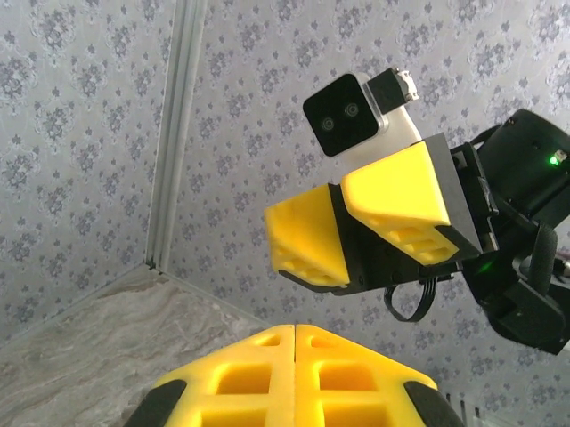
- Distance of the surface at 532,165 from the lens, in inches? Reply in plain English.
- Seen from the camera, the surface at 532,165 lies at a depth of 8 inches.
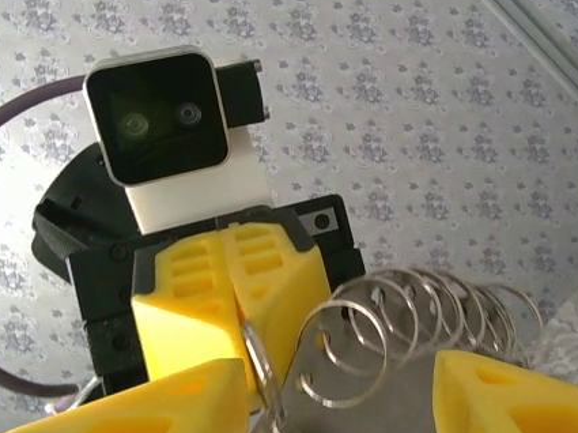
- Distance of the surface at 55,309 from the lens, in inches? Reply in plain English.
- Seen from the camera, the surface at 55,309 lies at a depth of 30 inches.
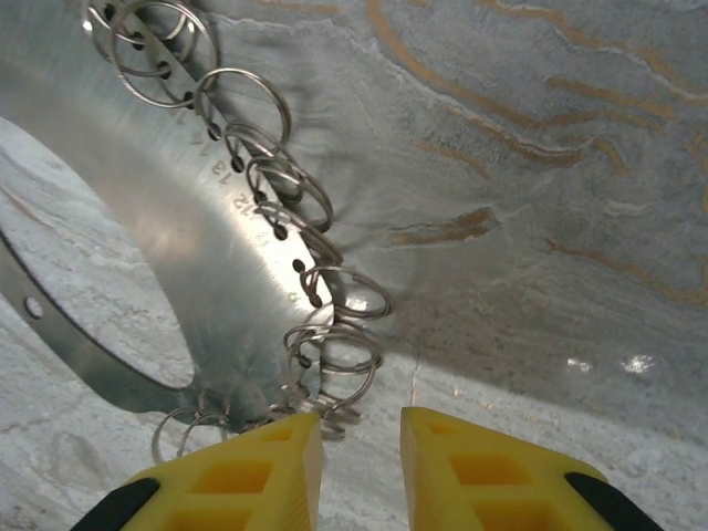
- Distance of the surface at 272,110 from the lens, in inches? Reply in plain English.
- Seen from the camera, the surface at 272,110 lies at a depth of 4 inches.
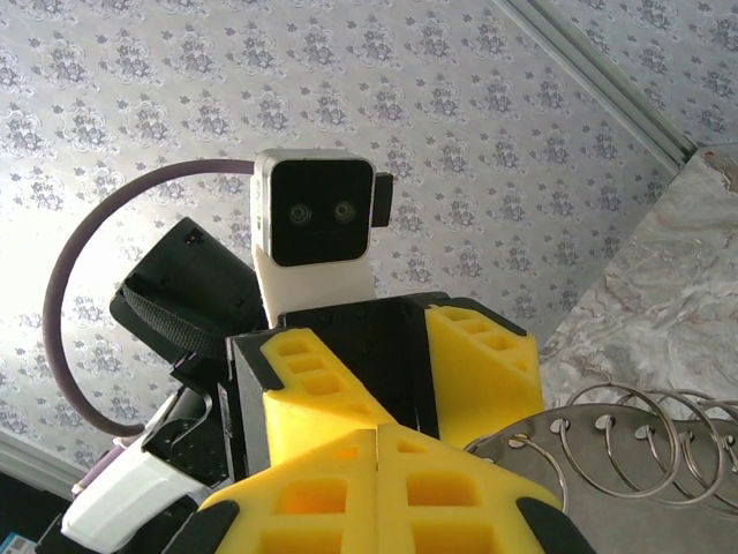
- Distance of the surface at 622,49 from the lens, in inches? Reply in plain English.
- Seen from the camera, the surface at 622,49 lies at a depth of 25 inches.
